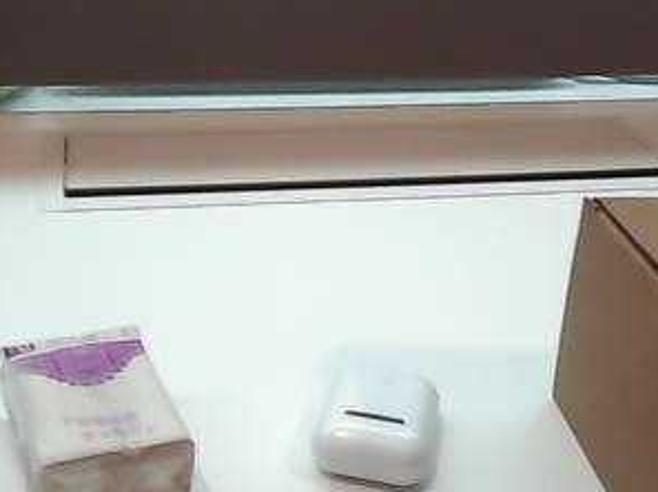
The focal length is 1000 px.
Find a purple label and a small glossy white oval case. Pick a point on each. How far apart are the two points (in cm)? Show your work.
Purple label: at (94, 426), depth ≈ 33.5 cm
Small glossy white oval case: at (377, 422), depth ≈ 34.9 cm
Gap across the image ≈ 9.6 cm
Depth gap = 34.9 − 33.5 = 1.4 cm
Straight-line distance = √(gap across the image² + depth gap²) = √(9.6² + 1.4²) = 9.7 cm
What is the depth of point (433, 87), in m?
0.73
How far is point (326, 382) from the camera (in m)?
0.41
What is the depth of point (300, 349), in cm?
43.0
